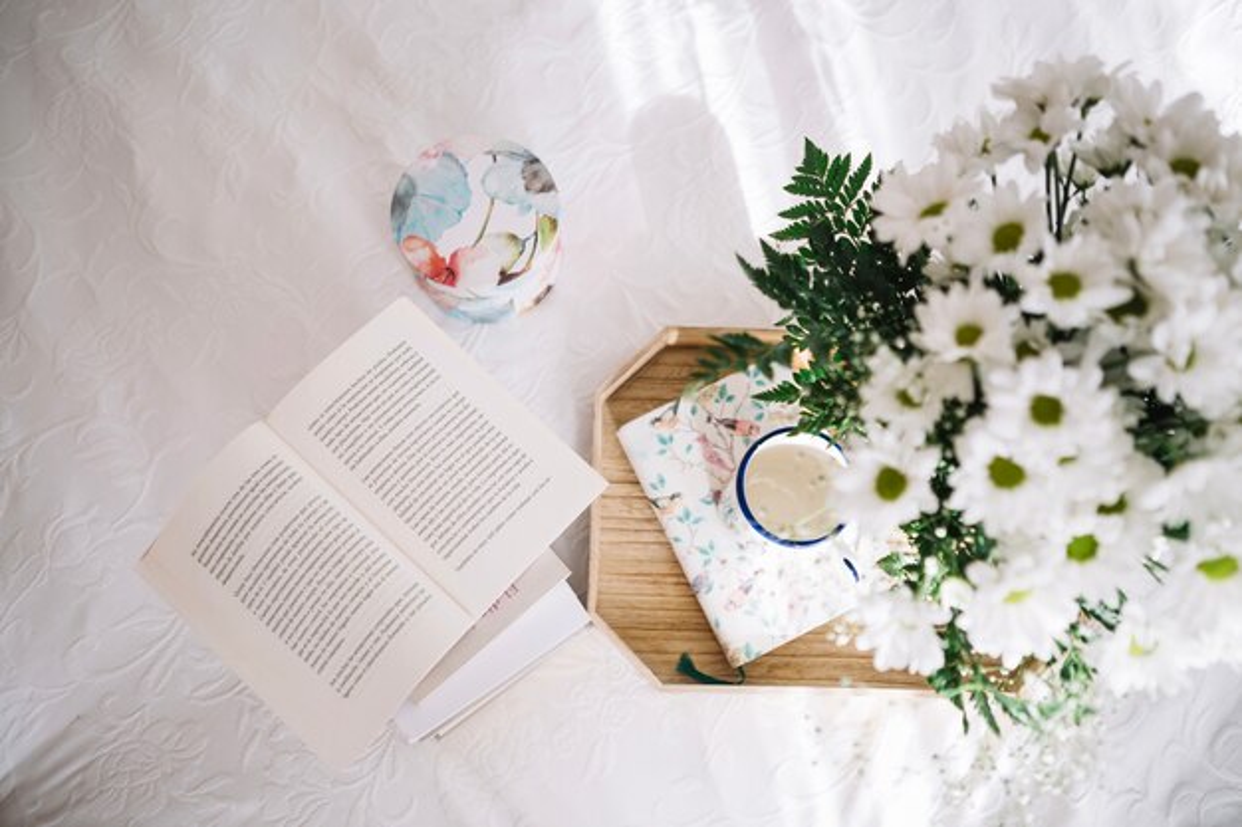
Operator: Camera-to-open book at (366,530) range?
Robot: The depth is 732 millimeters.
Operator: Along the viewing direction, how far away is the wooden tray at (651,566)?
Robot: Its depth is about 772 millimeters.
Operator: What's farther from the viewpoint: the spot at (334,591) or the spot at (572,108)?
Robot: That's the spot at (572,108).
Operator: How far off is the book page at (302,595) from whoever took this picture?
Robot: I'd say 713 millimeters.
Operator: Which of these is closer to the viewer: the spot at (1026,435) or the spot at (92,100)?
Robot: The spot at (1026,435) is the nearer one.
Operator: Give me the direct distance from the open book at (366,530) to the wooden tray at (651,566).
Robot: It's about 202 millimeters.
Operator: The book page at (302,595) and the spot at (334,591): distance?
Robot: Close to 22 millimeters.
